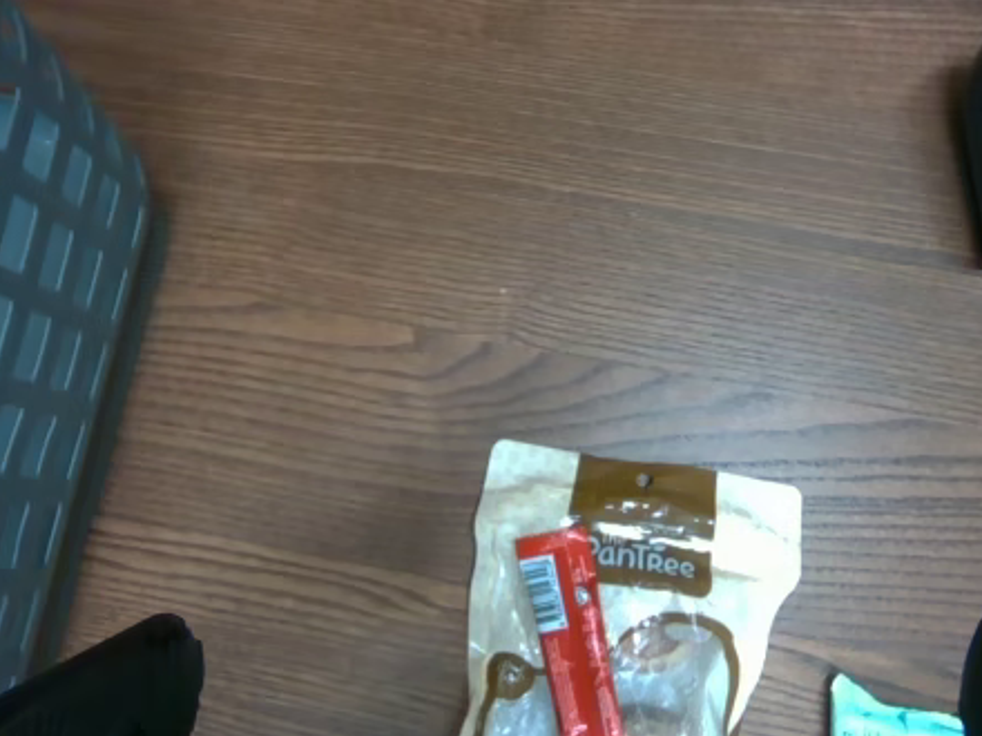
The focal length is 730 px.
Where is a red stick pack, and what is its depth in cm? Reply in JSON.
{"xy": [556, 556], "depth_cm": 32.5}
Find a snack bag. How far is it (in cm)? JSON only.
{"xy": [695, 529], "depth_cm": 34.1}
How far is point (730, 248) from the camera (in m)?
0.386
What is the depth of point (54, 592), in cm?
32.3
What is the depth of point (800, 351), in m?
0.377
